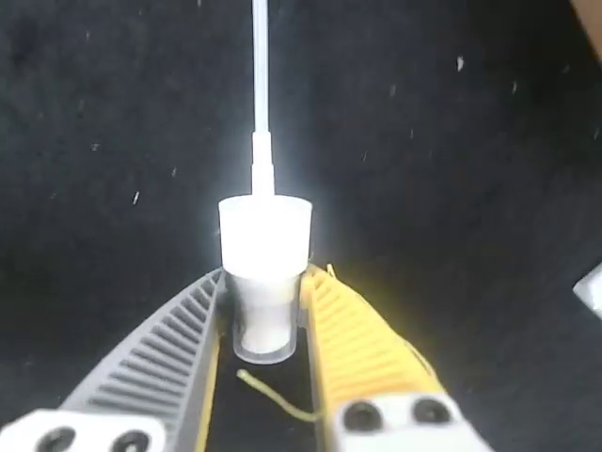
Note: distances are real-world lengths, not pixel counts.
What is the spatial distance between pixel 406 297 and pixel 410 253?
0.021 meters

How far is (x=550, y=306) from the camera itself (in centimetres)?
19.6

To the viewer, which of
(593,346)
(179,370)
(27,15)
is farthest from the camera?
(593,346)

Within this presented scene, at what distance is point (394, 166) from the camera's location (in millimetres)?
158

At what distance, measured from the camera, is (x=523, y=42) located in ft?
0.476

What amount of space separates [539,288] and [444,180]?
7.4 centimetres

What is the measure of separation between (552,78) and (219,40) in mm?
116

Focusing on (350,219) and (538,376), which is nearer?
(350,219)

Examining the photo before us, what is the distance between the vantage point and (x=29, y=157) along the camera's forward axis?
5.61 inches

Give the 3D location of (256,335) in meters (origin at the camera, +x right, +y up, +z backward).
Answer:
(-0.010, -0.033, -0.123)

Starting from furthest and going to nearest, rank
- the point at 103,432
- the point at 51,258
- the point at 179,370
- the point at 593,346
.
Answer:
1. the point at 593,346
2. the point at 51,258
3. the point at 179,370
4. the point at 103,432

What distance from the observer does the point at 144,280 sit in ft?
0.545

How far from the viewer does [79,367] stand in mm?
180

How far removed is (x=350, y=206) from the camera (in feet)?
0.535

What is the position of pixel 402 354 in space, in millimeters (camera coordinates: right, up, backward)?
(24, -29, -93)

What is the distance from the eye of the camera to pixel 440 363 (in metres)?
0.203

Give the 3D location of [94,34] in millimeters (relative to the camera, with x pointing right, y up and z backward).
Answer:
(-59, 56, -130)

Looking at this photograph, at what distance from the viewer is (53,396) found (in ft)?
0.607

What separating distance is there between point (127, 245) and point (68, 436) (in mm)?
96

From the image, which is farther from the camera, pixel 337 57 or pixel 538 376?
pixel 538 376

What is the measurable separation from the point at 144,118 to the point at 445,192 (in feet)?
0.371

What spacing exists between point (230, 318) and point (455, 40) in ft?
0.379

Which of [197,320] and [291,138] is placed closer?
[197,320]
